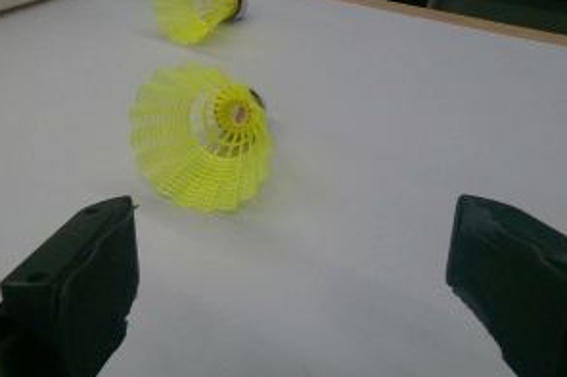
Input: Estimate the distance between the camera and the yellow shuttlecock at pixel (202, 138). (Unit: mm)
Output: 217
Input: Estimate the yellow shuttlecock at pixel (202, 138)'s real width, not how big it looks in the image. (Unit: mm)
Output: 63
